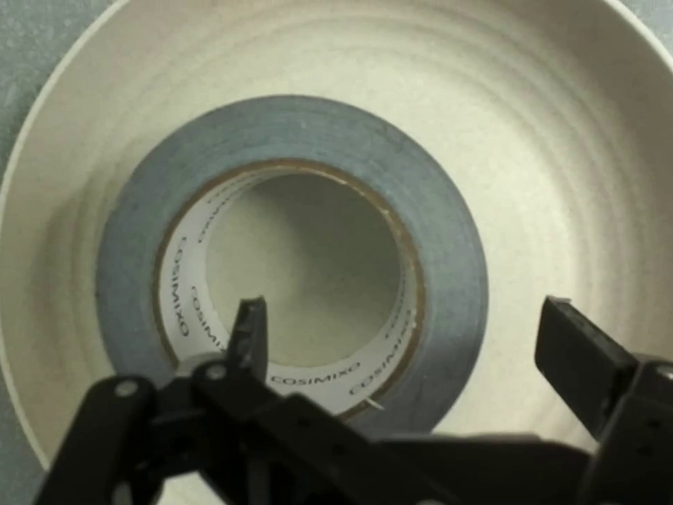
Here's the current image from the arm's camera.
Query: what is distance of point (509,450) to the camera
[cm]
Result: About 9.5 centimeters from the camera.
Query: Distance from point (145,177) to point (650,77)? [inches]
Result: I'd say 6.3 inches.
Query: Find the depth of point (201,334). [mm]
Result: Depth: 188 millimeters.
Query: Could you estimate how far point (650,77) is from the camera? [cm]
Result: Close to 16.8 centimeters.
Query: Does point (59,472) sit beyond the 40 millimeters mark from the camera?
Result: Yes.
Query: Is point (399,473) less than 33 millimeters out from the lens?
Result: No.
